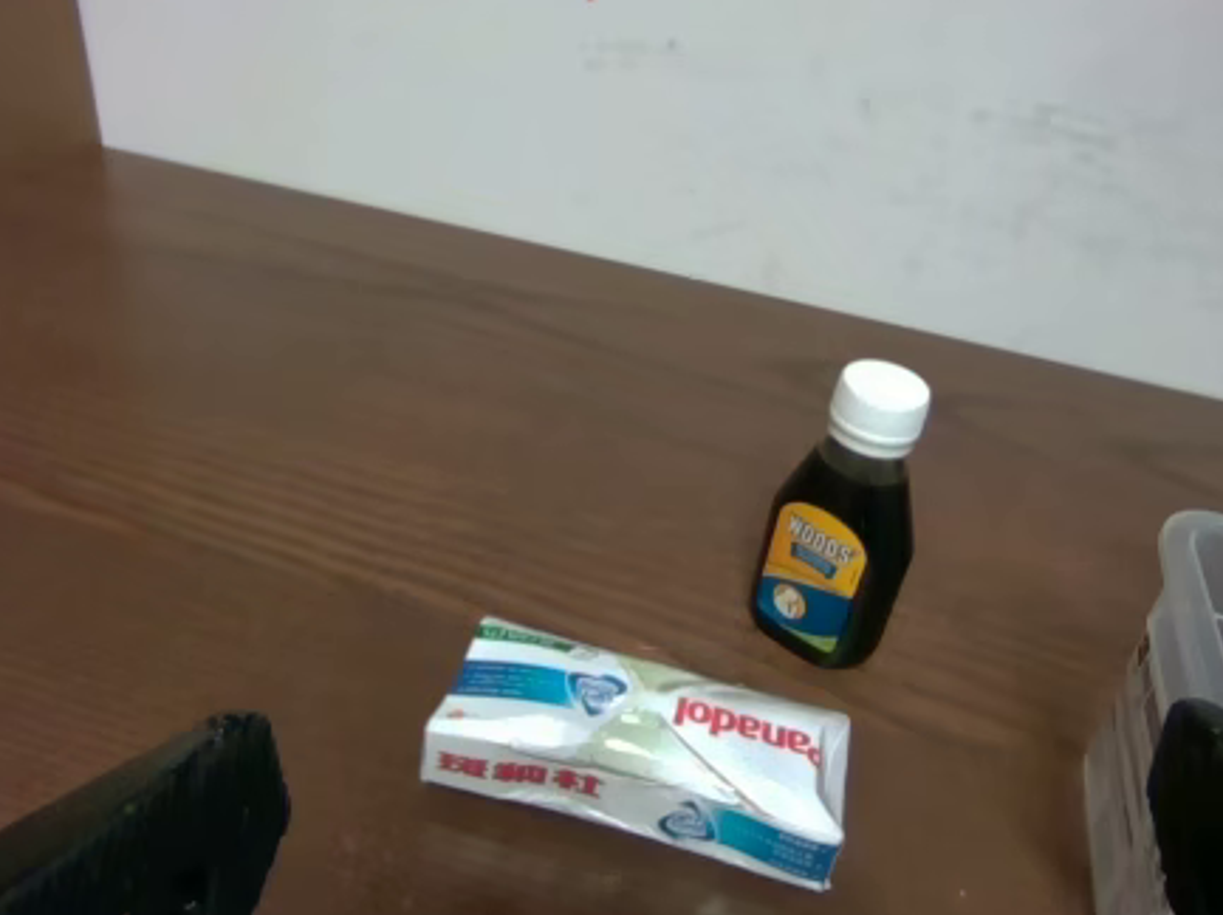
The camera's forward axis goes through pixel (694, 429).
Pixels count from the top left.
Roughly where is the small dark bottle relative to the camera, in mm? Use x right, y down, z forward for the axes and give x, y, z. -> (48, 43, 315)
